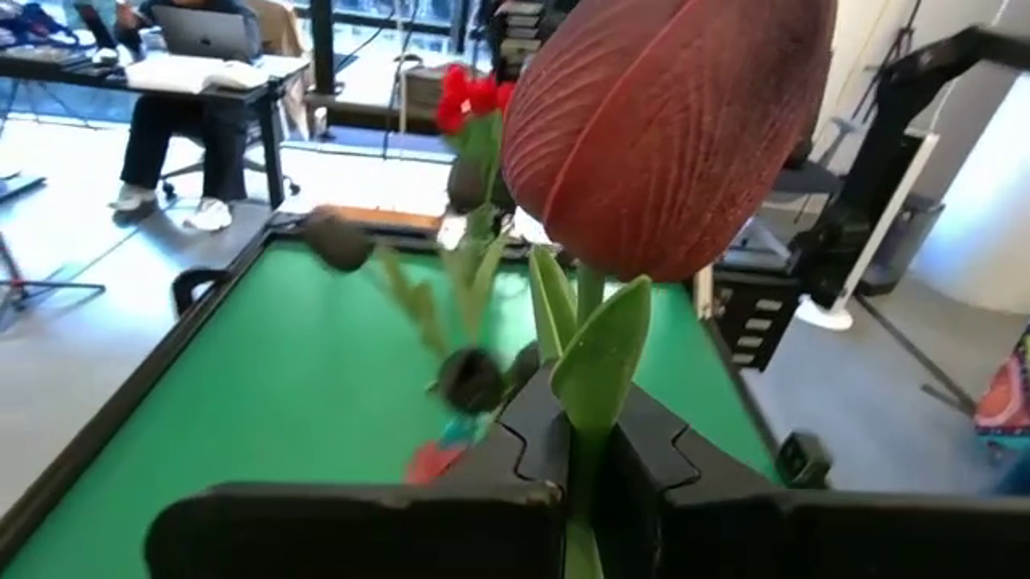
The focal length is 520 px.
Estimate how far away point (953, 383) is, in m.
2.326
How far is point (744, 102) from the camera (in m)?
0.079
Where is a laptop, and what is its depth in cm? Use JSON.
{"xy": [201, 32], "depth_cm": 195.7}
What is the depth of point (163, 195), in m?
2.625
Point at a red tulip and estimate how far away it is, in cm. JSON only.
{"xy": [670, 87], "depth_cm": 7.8}
